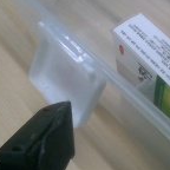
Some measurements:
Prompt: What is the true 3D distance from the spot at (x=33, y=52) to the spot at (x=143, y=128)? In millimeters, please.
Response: 162 mm

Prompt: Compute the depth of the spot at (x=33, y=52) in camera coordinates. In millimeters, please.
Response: 321 mm

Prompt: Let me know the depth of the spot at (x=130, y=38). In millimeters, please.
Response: 183 mm

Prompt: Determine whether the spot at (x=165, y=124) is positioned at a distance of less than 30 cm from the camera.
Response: Yes

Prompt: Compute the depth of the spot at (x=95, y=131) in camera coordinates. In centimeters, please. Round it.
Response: 26 cm

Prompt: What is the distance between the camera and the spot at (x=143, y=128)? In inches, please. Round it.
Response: 9 in

